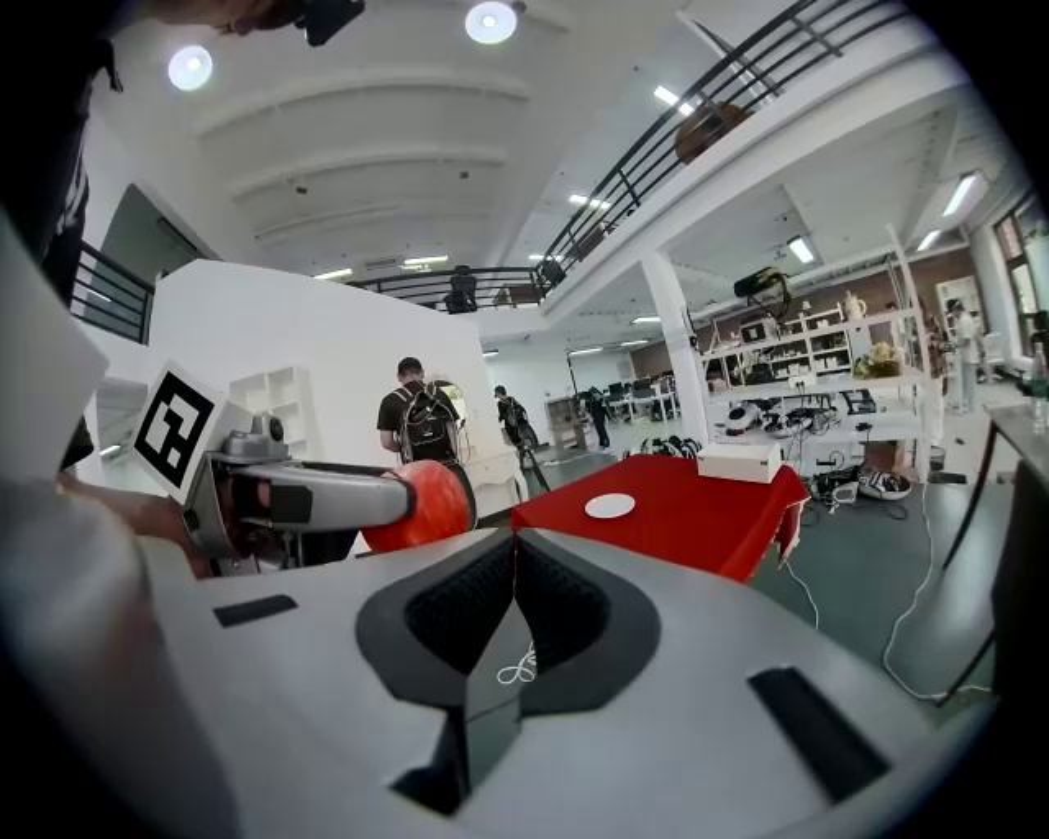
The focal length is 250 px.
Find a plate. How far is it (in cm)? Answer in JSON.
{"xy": [610, 508], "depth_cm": 72.3}
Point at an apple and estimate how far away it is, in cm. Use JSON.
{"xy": [425, 505], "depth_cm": 15.5}
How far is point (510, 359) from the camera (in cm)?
541.7
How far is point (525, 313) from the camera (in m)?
4.316
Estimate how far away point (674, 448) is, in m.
2.172
